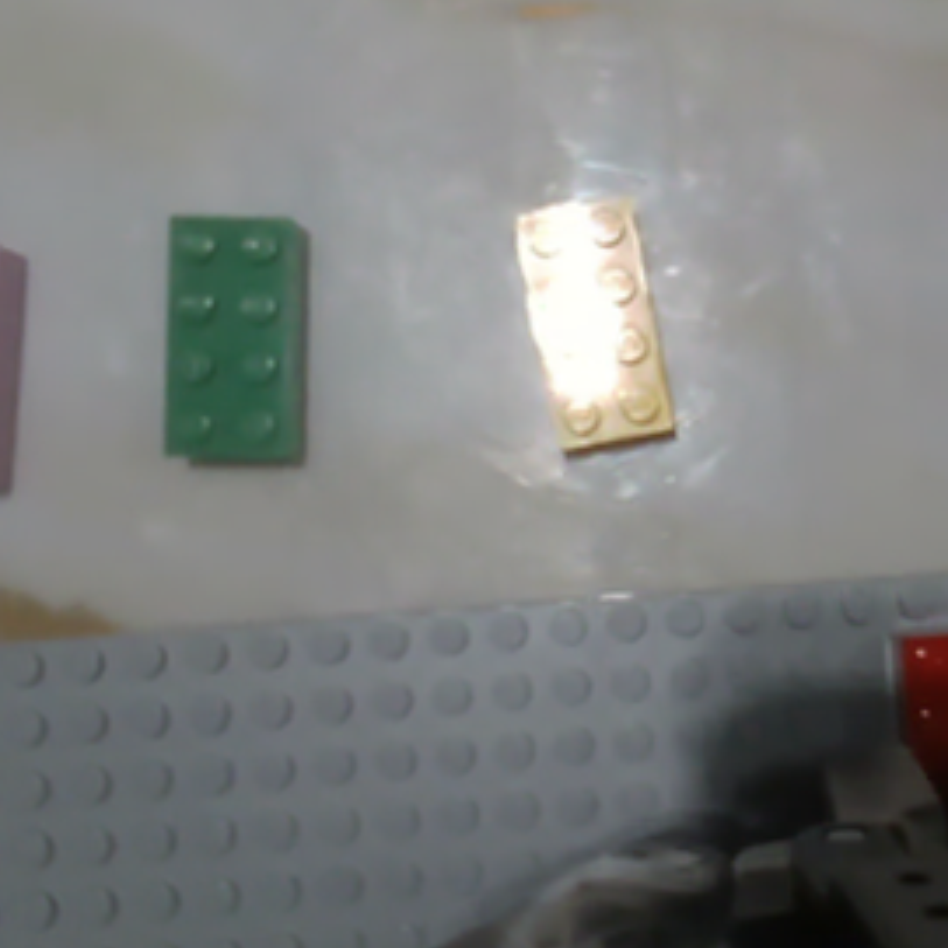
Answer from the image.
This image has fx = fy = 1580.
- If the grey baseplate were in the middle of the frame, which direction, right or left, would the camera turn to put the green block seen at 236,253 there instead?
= right
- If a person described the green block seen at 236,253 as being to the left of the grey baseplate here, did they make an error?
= yes
